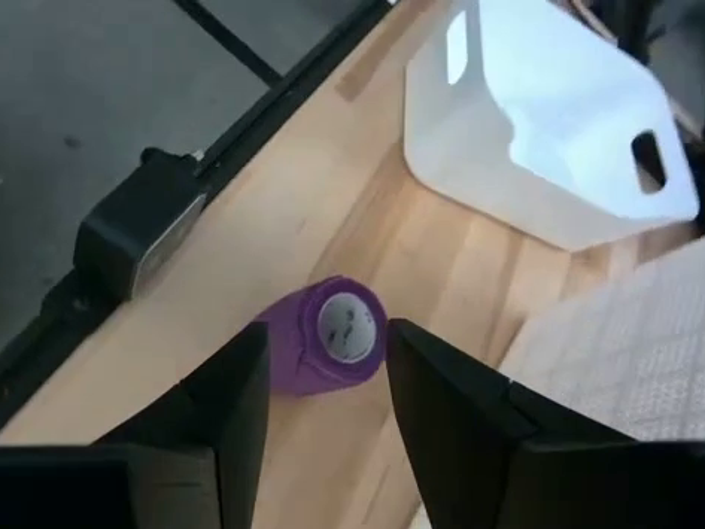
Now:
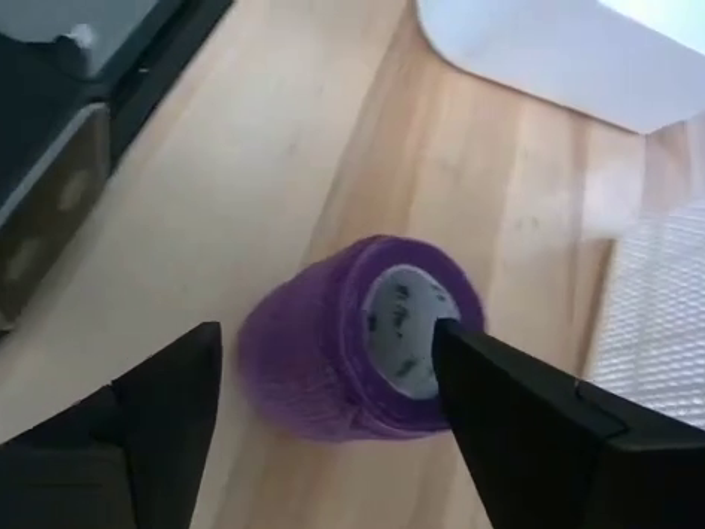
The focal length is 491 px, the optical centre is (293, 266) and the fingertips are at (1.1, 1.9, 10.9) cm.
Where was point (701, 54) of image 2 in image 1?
[592, 203]
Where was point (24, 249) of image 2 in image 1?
[156, 257]
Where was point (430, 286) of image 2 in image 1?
[364, 312]
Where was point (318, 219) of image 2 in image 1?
[312, 269]
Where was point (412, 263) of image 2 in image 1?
[354, 293]
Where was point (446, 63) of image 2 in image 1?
[418, 183]
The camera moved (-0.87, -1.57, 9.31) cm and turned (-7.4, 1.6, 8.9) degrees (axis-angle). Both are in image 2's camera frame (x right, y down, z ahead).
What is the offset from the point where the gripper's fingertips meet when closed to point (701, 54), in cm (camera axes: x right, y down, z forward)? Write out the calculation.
In image 1: (592, 203)
Lens distortion: small
With the camera's turn undone = (592, 203) rotated by (7.4, -1.6, -8.9) degrees = (564, 93)
Parallax in x = 564 - 701 = -137 px
Pixels from centre = 564 - 293 = 271 px
Depth = (focal length · move right - pixels from centre · move ahead) / parallax = (491 · (-0.87) - 271 · 9.31) / (-137) = (-427.17 - 2523.01) / (-137) = -2950.18 / (-137) = 21.5 cm
Right of the camera ≈ 18.1 cm
Down from the camera ≈ -9.4 cm
Offset = (right, down, depth) - fingertips = (18.1, -9.4, 21.5) - (1.1, 1.9, 10.9) = (17.0, -11.3, 10.6) cm
Would the fingertips close on that exact spot? no
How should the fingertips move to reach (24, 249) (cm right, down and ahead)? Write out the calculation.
In image 1: (156, 257)
Lens distortion: small
With the camera's turn undone = (156, 257) rotated by (7.4, -1.6, -8.9) degrees = (135, 216)
Parallax in x = 135 - 24 = 111 px
Pixels from centre = 135 - 293 = -158 px
Depth = (focal length · move right - pixels from centre · move ahead) / parallax = (491 · (-0.87) - (-158) · 9.31) / 111 = (-427.17 - (-1470.98)) / 111 = 1043.81 / 111 = 9.4 cm
Right of the camera = (x - centre x) · depth / focal length = (24 - 293) · 9.4 / 491 = -5.1 cm
Down from the camera = (y - centre y) · depth / focal length = (249 - 266) · 9.4 / 491 = -0.3 cm
Offset = (right, down, depth) - fingertips = (-5.1, -0.3, 9.4) - (1.1, 1.9, 10.9) = (-6.2, -2.2, -1.5) cm
Would the fingertips close on that exact spot? no
